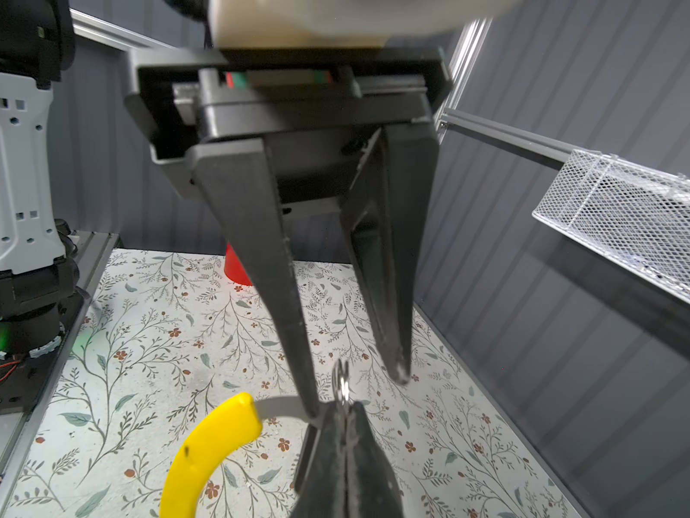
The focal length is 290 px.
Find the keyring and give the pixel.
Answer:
[213,443]

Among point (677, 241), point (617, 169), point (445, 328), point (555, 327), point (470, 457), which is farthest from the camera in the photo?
point (445, 328)

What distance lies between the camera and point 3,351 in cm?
37.5

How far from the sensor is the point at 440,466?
0.456 m

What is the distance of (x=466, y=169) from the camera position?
743mm

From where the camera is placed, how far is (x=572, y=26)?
1.790ft

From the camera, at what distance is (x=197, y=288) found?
605 millimetres

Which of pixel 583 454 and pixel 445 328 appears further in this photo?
pixel 445 328

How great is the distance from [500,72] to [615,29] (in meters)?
0.218

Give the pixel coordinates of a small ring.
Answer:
(342,381)

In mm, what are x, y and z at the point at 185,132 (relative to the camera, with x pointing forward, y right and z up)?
(98, -54, 40)

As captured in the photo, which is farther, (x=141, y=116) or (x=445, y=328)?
(x=445, y=328)

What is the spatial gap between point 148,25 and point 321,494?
73.7 centimetres

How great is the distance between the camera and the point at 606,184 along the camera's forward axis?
39.9 centimetres

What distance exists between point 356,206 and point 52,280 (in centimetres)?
43.0

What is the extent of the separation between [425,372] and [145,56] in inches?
25.31

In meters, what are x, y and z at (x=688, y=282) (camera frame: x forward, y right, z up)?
(0.338, 0.403, -0.025)

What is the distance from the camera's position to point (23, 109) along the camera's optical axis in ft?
0.886

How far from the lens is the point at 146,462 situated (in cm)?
34.5
